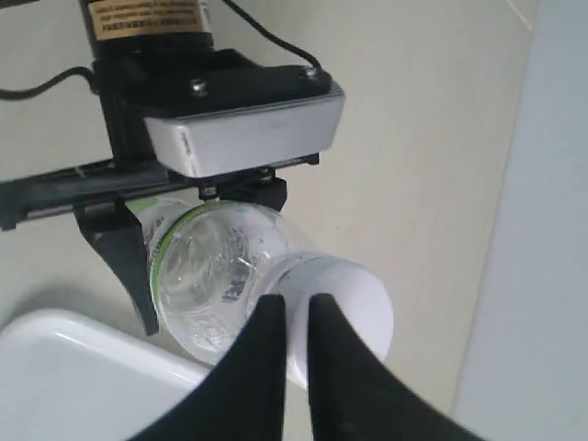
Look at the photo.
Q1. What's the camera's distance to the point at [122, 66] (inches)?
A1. 6.9 in, roughly.

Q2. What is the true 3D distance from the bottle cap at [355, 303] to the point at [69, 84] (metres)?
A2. I'd say 0.284 m.

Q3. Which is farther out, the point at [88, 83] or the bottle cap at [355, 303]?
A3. The point at [88, 83], by depth.

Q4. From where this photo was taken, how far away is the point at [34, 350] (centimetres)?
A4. 28.8 cm from the camera.

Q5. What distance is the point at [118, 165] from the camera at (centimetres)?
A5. I'd say 18.4 cm.

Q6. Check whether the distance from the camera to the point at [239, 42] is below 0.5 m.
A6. yes

